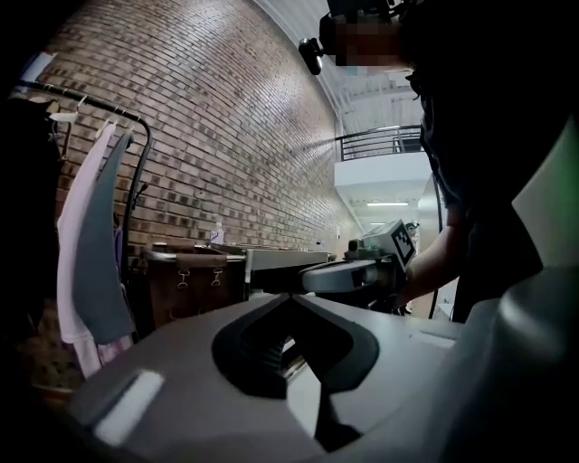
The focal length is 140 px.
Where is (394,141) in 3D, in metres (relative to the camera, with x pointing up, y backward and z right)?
(2.059, -2.378, 2.458)

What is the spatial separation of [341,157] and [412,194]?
2031 mm

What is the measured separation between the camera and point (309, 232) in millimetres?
1966

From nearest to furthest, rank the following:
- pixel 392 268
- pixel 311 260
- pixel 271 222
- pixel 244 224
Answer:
pixel 392 268 < pixel 311 260 < pixel 244 224 < pixel 271 222

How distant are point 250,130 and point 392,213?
5.200m

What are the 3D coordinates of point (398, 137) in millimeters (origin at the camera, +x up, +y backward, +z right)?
(2164, -2304, 2542)

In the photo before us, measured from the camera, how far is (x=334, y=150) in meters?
3.060

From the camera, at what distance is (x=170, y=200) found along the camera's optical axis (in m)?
0.588

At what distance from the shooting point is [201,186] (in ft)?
2.393

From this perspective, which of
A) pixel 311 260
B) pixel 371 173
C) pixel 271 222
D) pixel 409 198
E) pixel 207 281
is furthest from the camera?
pixel 409 198

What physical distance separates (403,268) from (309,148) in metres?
2.203

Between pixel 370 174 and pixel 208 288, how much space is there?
321.0 centimetres

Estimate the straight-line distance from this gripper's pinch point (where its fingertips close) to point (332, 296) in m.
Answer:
0.077

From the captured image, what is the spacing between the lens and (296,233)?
1.657 m

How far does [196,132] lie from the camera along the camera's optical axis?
0.652 m

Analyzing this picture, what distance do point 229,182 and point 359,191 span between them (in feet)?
10.288

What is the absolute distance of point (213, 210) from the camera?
80.9 centimetres

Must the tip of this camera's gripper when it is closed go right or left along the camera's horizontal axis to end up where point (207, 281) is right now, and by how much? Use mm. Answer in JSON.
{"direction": "left", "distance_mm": 264}

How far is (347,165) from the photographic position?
2828 mm

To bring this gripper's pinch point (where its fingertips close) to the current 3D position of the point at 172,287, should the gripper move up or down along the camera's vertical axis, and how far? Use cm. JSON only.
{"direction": "down", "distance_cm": 11.1}

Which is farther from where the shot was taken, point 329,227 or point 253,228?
point 329,227

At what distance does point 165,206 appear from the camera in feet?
1.856

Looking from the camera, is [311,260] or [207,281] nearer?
[207,281]

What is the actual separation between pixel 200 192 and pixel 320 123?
2844mm

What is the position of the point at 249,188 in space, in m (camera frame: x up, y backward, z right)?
(0.329, -1.040, -0.319)

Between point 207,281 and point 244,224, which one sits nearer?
point 207,281

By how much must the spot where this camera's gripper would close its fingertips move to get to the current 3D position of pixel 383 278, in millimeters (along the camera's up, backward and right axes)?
(-18, -59, 127)
